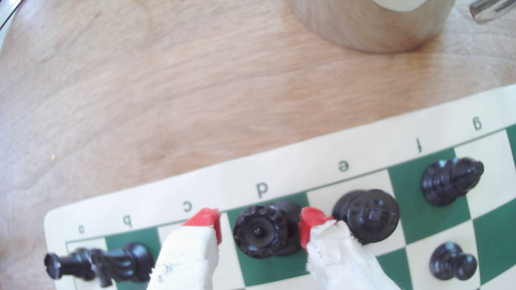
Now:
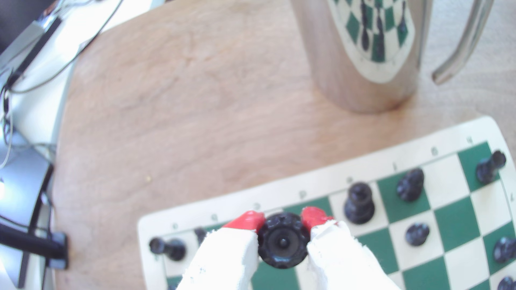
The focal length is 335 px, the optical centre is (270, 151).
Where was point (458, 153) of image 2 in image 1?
[507, 130]
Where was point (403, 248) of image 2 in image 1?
[425, 279]
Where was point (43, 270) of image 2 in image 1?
out of view
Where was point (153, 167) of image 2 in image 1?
[59, 140]
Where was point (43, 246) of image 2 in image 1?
out of view
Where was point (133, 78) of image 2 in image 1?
[55, 23]
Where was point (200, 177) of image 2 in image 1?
[109, 154]
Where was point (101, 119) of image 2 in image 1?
[19, 79]
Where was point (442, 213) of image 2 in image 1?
[485, 224]
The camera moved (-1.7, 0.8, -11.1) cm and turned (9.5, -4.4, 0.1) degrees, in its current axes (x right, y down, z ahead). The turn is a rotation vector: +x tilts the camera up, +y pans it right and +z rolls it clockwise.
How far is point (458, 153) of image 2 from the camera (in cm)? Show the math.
Match in image 1: (507, 130)
Lens distortion: too large to triangulate
Depth: about 23.5 cm
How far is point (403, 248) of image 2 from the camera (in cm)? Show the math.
Match in image 1: (425, 279)
Lens distortion: too large to triangulate
Depth: about 22.2 cm
